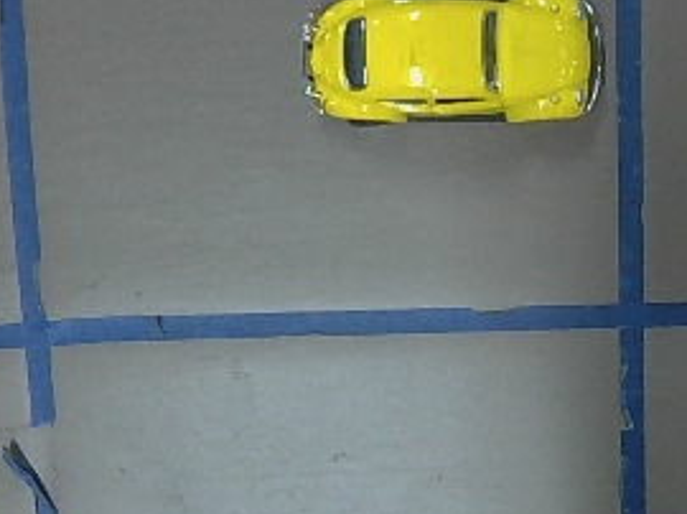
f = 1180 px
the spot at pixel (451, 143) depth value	472 millimetres
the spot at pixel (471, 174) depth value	471 millimetres
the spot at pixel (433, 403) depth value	476 millimetres
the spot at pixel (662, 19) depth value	458 millimetres
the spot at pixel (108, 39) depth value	489 millimetres
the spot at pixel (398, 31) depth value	438 millimetres
